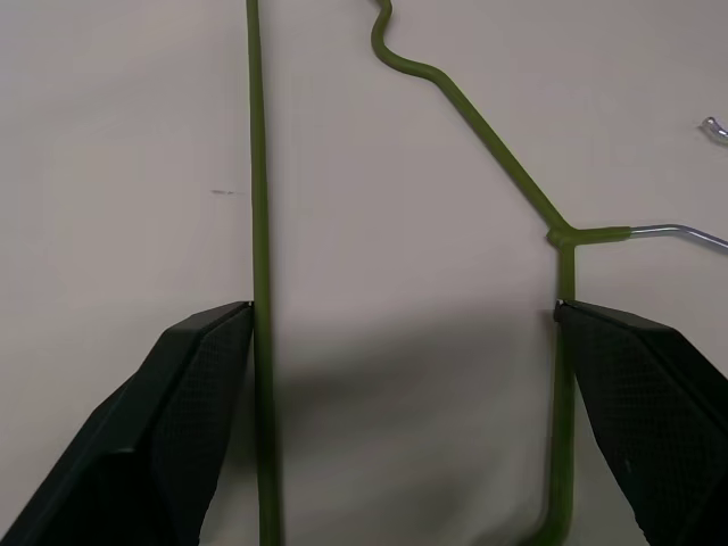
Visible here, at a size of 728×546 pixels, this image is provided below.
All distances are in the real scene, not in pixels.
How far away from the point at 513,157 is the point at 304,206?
0.063 metres

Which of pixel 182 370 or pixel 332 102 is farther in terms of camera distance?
pixel 332 102

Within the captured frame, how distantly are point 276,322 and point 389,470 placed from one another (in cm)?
4.1

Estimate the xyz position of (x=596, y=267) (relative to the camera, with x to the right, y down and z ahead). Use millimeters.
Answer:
(62, -1, 118)

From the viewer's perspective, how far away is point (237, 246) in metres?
0.113

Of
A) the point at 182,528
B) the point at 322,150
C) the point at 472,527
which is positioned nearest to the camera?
the point at 182,528

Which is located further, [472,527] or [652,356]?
[472,527]

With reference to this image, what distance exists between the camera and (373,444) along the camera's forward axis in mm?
98

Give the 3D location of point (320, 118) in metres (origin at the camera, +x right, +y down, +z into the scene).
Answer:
(-0.012, -0.046, 0.135)

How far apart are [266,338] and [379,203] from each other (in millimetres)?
47

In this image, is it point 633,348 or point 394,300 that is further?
point 394,300

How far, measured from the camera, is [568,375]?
0.107 meters

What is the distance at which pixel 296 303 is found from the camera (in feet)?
0.355

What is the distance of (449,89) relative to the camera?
0.142m

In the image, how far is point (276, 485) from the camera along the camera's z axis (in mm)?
92

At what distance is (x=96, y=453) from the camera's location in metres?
0.057

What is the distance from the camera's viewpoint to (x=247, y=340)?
0.088 meters

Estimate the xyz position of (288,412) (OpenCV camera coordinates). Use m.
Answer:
(-0.016, 0.031, 0.098)

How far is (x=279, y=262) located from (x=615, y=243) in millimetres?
91

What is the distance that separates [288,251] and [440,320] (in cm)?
4.1

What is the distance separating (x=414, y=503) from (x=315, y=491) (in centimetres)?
2.1

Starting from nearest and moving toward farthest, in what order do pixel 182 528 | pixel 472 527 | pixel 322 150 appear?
1. pixel 182 528
2. pixel 472 527
3. pixel 322 150

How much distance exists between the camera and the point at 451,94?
0.142 metres
